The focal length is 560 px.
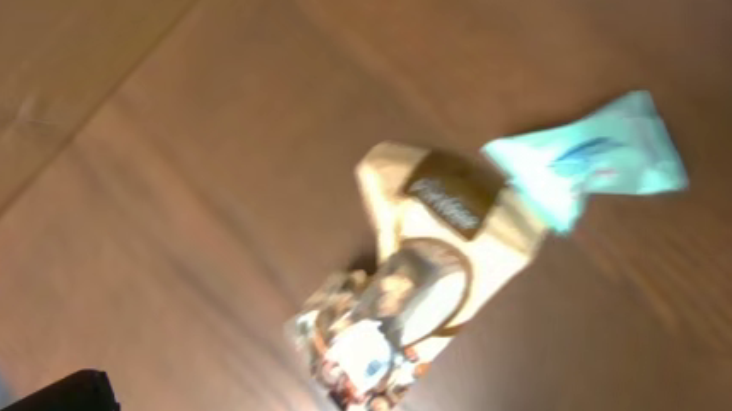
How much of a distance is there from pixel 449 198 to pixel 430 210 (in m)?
0.019

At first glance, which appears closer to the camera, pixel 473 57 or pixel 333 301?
pixel 333 301

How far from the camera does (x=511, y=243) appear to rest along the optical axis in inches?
16.60

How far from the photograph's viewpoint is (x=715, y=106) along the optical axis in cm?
42.3

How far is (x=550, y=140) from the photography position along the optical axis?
15.91 inches

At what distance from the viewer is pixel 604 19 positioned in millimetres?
454

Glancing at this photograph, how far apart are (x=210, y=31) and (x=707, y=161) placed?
0.450 metres

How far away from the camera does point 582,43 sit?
455 millimetres

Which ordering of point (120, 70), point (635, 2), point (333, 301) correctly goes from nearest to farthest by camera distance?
point (333, 301)
point (635, 2)
point (120, 70)

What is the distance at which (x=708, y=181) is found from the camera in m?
0.416

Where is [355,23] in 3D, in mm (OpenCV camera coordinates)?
(-9, -166, 504)

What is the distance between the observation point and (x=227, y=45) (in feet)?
1.742

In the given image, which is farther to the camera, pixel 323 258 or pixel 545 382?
pixel 323 258

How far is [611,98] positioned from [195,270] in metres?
0.386

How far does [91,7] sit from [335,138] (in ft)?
0.757

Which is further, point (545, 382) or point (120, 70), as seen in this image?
point (120, 70)

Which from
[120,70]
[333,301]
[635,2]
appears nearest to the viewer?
[333,301]

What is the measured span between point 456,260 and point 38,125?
39.9 centimetres

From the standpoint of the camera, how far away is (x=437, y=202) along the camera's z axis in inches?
16.40

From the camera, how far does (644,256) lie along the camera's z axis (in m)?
0.418

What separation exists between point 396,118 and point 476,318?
18.1 cm

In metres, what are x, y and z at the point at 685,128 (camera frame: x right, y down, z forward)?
(0.250, -0.060, 0.426)

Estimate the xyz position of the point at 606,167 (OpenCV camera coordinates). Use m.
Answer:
(0.174, -0.027, 0.394)
